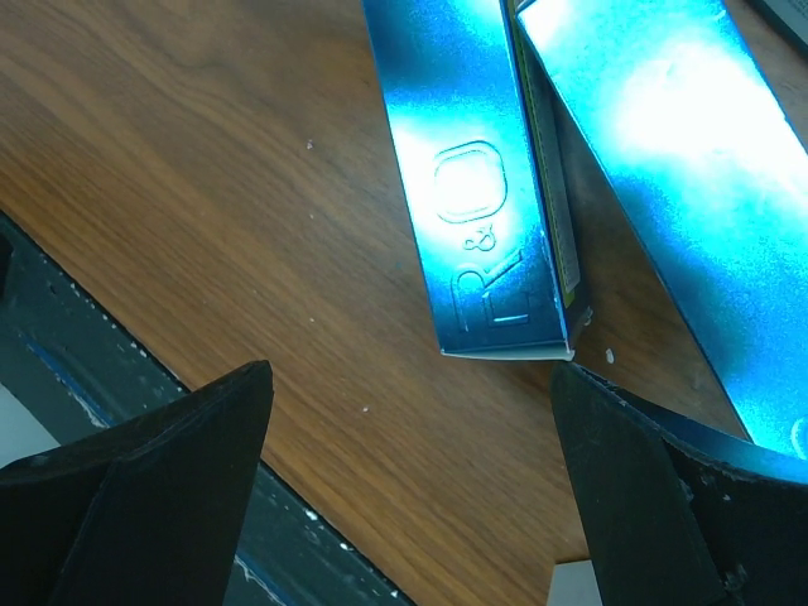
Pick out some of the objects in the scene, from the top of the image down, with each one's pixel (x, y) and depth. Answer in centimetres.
shiny blue box: [474, 133]; 13.7 cm
shiny blue box: [697, 150]; 11.9 cm

